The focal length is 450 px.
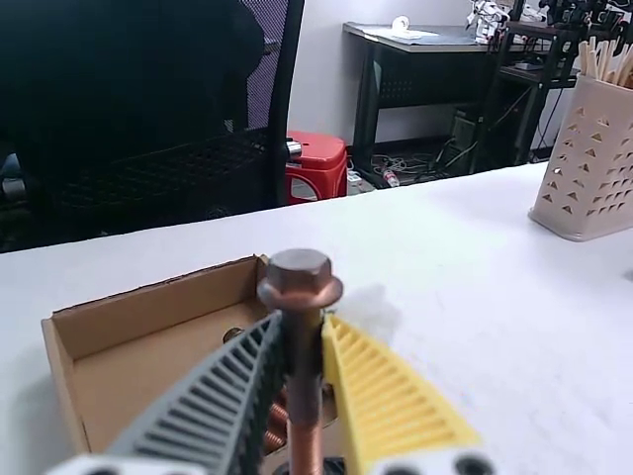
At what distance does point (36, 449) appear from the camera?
26.0 cm

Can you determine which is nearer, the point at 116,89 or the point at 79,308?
the point at 79,308

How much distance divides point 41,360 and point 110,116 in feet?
1.51

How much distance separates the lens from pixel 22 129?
2.081 ft

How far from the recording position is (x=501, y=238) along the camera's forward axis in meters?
0.48

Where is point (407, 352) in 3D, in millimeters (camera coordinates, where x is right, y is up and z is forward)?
(67, -86, 333)

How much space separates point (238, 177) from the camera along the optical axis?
834mm

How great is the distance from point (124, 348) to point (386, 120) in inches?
82.86

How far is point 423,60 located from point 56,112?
167.3cm

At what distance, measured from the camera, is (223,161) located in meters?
0.80

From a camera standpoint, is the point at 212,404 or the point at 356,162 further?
the point at 356,162

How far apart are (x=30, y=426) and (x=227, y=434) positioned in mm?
259

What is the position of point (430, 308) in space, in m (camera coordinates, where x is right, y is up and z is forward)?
(0.095, -0.060, 0.376)

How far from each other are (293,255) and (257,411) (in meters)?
0.04

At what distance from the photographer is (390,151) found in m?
2.35

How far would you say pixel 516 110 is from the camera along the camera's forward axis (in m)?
1.92

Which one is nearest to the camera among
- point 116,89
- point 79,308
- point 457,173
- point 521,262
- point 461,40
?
point 79,308

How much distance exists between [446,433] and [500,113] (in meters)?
2.09

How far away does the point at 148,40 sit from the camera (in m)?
0.63

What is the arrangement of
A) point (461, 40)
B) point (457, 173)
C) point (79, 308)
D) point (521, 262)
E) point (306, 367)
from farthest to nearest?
point (457, 173) → point (461, 40) → point (521, 262) → point (79, 308) → point (306, 367)

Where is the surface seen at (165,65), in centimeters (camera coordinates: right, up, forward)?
(-22.4, 25.2, 65.9)

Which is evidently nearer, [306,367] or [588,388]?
[306,367]

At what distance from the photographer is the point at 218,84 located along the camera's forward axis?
0.71 meters
